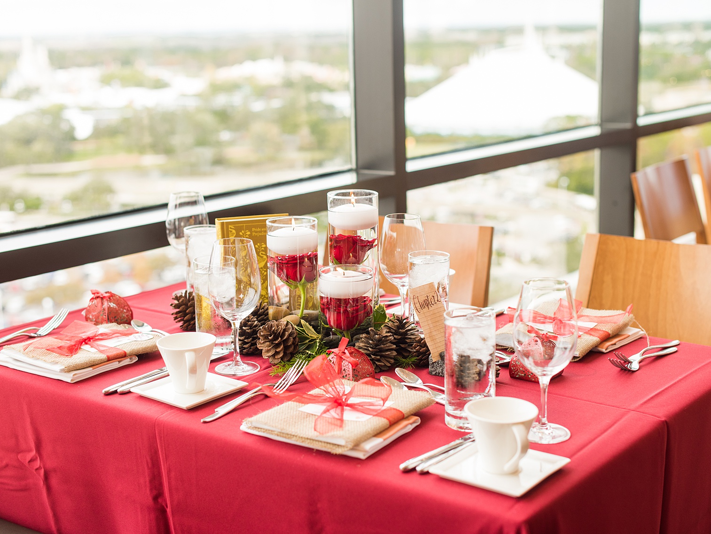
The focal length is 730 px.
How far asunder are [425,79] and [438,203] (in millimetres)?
521

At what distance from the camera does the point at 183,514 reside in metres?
1.10

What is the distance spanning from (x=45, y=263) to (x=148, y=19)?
80cm

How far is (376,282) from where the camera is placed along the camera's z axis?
148 centimetres

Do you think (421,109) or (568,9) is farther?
(568,9)

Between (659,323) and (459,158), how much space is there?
129 cm

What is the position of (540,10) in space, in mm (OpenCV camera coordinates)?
(882, -1225, 3473)

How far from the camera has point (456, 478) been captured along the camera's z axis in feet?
2.82

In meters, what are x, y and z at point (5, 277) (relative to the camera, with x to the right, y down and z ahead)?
(-0.80, 0.02, 1.67)

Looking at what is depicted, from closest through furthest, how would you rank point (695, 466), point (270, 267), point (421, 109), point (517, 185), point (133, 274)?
point (695, 466)
point (270, 267)
point (133, 274)
point (421, 109)
point (517, 185)

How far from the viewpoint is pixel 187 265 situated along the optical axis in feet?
5.17

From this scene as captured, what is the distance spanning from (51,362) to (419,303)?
65cm

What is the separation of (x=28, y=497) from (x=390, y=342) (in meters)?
0.71

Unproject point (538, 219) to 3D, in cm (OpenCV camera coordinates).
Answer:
(93, -24, 367)

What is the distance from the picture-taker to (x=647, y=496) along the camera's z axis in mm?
1009

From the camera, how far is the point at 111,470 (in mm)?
1173

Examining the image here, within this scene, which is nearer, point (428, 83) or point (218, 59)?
point (218, 59)

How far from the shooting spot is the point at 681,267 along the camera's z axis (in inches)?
64.7

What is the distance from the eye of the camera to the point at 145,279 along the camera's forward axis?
82.7 inches

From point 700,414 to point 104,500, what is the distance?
96 centimetres

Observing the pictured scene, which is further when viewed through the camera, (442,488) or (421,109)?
(421,109)

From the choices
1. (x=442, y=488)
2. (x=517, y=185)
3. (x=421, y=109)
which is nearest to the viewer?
(x=442, y=488)

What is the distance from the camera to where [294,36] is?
8.13ft
